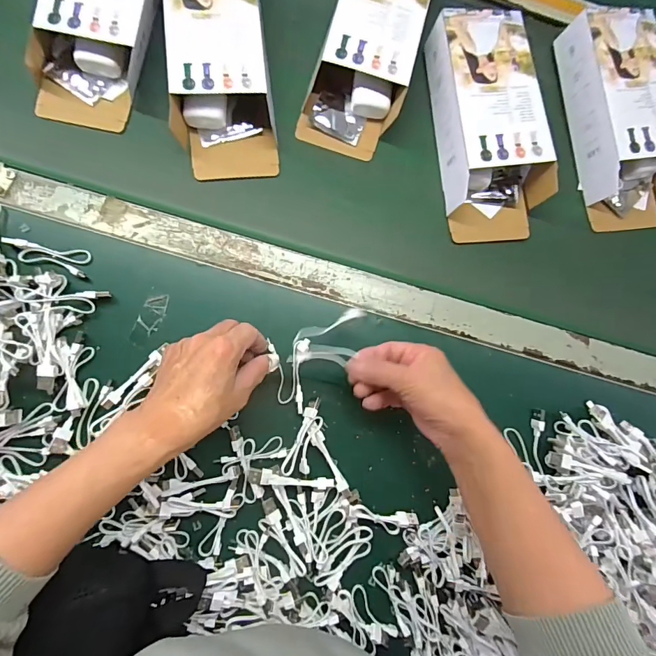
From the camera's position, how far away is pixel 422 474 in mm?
413

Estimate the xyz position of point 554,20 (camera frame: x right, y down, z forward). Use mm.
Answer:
(286, -388, 511)

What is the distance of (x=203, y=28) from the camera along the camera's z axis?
16.34 inches

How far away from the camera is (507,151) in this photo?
0.434 meters

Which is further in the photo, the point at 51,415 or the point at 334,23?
the point at 334,23

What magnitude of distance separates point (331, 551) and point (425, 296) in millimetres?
279

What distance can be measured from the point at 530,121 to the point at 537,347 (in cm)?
24.7

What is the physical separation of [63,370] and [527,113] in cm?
54.6

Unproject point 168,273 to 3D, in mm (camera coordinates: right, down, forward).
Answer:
(-165, -55, 413)

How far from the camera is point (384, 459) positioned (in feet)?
1.359

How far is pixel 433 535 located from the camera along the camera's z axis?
1.279ft

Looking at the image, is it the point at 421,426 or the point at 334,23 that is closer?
the point at 421,426

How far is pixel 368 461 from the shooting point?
41.2 centimetres

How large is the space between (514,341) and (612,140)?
254 millimetres

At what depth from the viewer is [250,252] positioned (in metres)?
0.433

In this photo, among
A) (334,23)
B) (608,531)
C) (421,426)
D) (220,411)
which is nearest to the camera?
(220,411)

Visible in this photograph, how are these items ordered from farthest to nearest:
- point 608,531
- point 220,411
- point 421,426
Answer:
point 608,531
point 421,426
point 220,411

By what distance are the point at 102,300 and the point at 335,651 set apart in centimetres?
37.3

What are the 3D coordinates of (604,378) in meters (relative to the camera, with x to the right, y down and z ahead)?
(0.313, 0.058, 0.454)

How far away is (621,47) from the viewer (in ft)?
1.547

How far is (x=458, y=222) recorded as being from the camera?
47.3 cm

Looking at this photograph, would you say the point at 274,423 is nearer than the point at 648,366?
Yes

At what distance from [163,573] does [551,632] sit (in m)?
0.314
